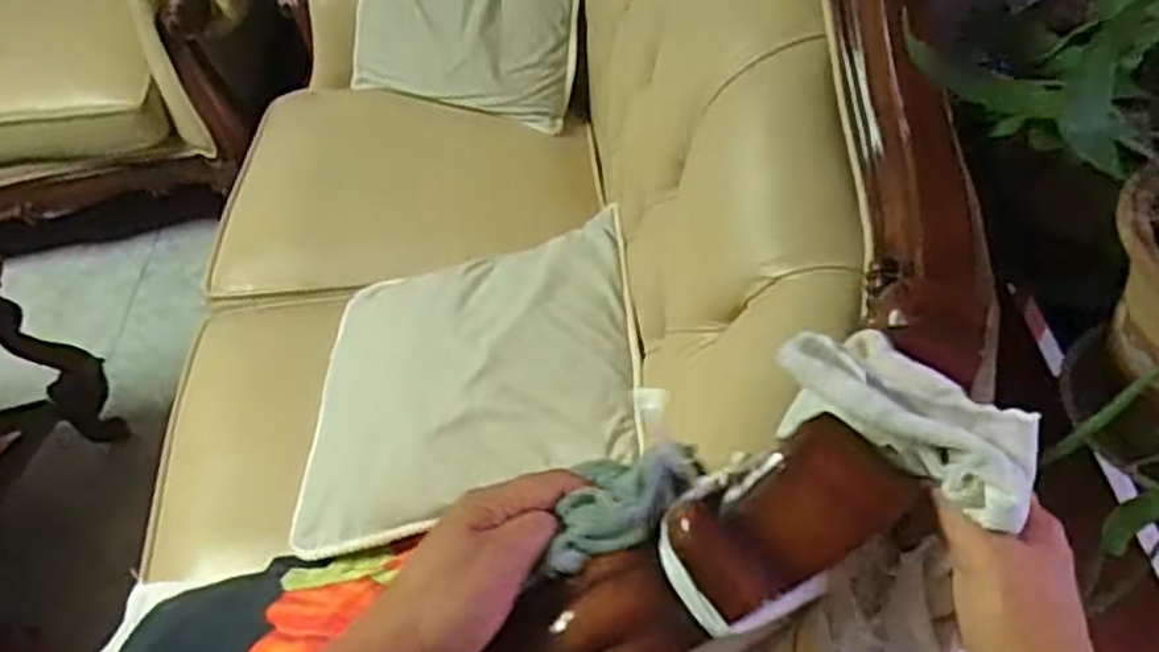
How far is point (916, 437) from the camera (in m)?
0.387
